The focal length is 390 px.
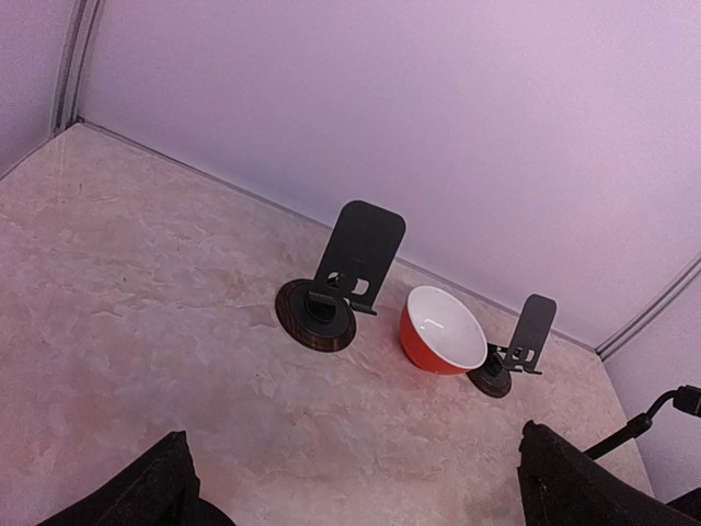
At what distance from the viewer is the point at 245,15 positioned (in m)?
0.38

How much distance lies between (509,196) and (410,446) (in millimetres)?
392

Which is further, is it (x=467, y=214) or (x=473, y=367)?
(x=467, y=214)

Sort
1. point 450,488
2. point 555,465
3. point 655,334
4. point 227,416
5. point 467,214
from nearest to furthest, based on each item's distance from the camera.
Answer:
1. point 555,465
2. point 227,416
3. point 450,488
4. point 467,214
5. point 655,334

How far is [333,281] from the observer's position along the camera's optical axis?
364 millimetres

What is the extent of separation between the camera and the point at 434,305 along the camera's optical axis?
460mm

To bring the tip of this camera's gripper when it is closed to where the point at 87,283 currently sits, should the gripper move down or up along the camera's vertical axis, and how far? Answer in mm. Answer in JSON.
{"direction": "up", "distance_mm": 34}

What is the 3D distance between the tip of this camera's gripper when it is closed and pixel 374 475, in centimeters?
24.5

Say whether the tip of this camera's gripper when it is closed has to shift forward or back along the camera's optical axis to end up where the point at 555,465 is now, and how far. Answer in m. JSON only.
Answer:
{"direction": "back", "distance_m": 0.022}

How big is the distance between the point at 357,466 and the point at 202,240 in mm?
272

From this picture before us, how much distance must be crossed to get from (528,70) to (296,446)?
50.2cm

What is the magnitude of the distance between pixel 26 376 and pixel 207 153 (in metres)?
0.39

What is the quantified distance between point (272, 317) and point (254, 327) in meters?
0.02

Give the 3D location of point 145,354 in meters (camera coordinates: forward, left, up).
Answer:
(0.273, 0.164, -0.072)

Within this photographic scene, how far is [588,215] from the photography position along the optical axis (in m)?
0.57

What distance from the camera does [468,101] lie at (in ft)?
1.50

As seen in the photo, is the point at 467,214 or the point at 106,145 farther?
the point at 467,214

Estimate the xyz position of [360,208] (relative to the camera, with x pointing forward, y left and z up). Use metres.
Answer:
(0.332, -0.008, 0.047)

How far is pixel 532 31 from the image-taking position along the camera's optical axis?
15.27 inches

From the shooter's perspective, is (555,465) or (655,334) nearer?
(555,465)

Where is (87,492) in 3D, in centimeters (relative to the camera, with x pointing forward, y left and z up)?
(17.9, 17.1, -14.8)

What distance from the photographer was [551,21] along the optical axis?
376 millimetres

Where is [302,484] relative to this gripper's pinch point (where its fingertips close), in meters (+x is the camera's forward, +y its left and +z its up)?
(0.171, 0.039, -0.121)

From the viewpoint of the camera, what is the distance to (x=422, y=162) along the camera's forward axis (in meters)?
0.52

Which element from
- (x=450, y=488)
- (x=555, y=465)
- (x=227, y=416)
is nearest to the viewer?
(x=555, y=465)

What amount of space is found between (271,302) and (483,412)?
0.914 feet

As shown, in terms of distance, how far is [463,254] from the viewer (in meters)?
0.62
